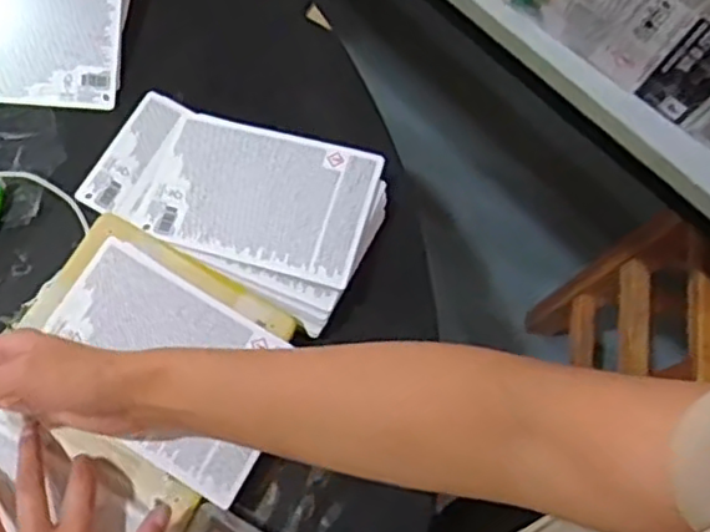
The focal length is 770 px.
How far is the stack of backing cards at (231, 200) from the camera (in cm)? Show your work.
Opposite edges: (124, 123), (362, 260)
True size ~ 21.6 cm
Size in pixels = sqrt((362 - 124)**2 + (260 - 123)**2) = 275 px
Depth = focal length * true size / size in pixels = 770 * 21.6 / 275 = 60.5 cm
